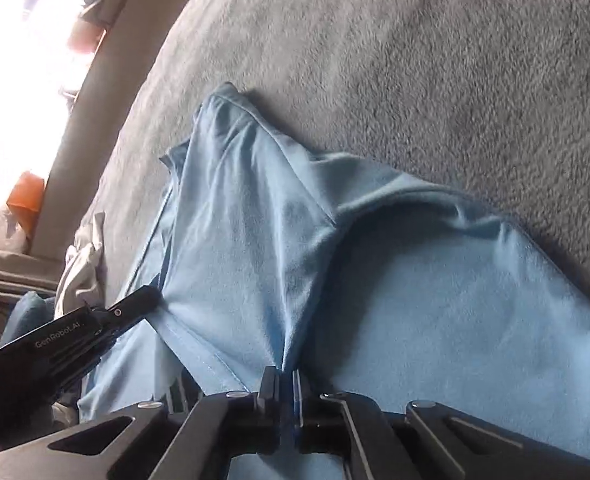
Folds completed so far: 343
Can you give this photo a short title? Gripper over blue fabric
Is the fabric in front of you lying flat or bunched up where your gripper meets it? Bunched up
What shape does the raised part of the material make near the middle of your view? It makes a peaked, roughly triangular fold that narrows towards your gripper.
Which is more close to camera, the blue T-shirt at (426, 298) or pixel (64, 100)? blue T-shirt at (426, 298)
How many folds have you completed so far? I have completed 343 folds so far.
The blue T-shirt at (426, 298) from pixel (208, 354), distance? Report lengths in inches. 4
